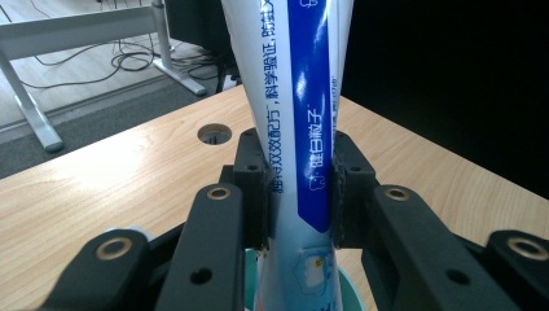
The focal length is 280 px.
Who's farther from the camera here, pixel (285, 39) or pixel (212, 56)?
Pixel (212, 56).

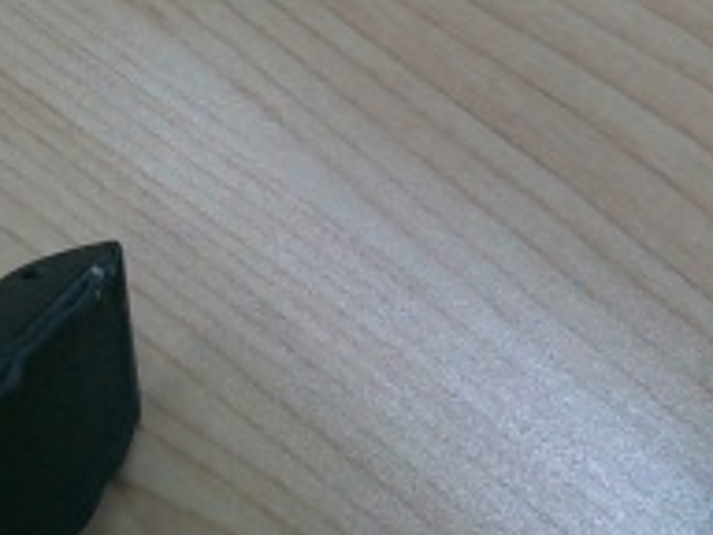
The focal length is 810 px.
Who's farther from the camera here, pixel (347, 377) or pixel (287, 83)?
Pixel (287, 83).

